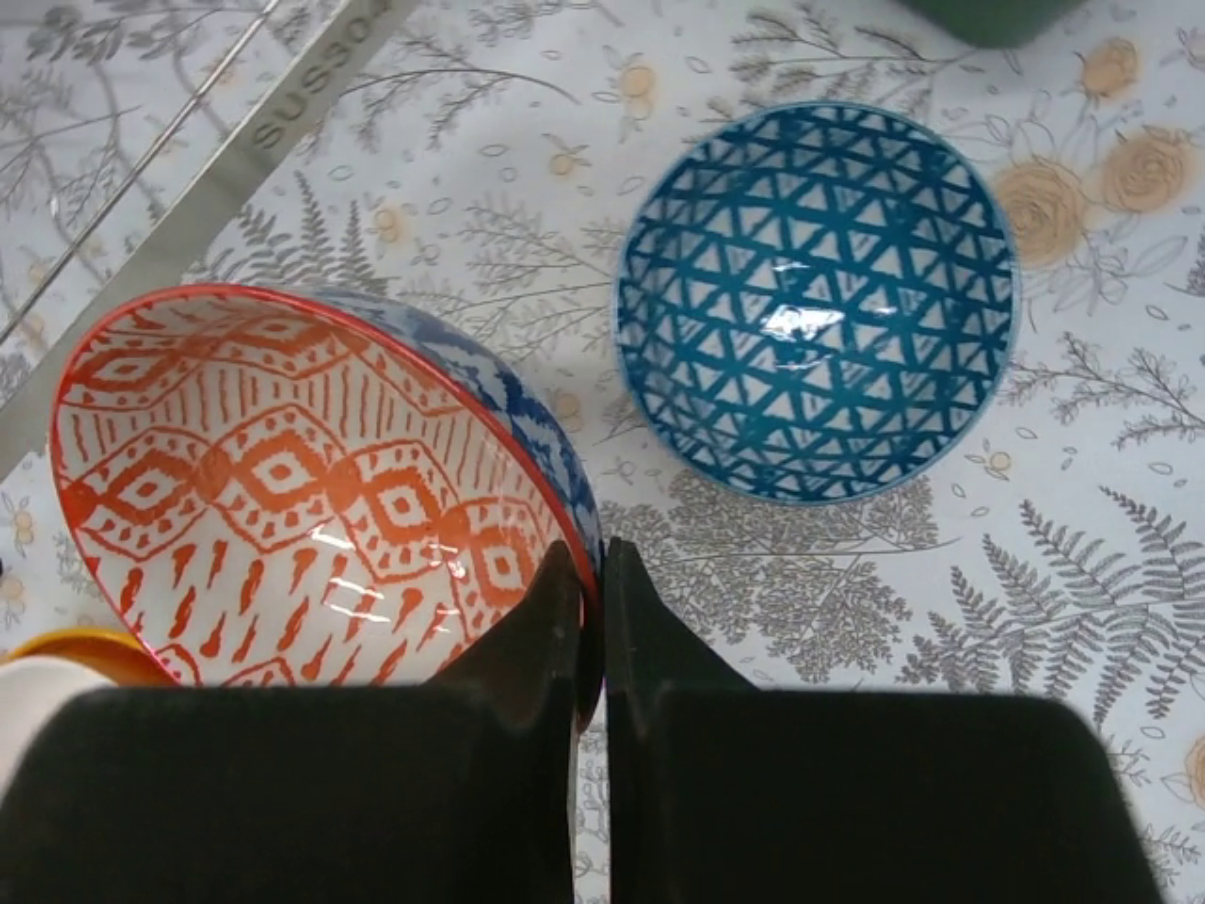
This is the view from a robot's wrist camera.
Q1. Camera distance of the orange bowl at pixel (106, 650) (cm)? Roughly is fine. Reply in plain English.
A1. 30 centimeters.

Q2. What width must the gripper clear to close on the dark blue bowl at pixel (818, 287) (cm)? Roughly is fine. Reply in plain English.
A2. Roughly 11 centimeters.

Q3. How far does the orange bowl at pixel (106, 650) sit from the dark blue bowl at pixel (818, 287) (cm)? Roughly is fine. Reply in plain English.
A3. approx 31 centimeters

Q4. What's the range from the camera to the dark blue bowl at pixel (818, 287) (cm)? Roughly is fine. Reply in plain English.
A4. Around 26 centimeters.

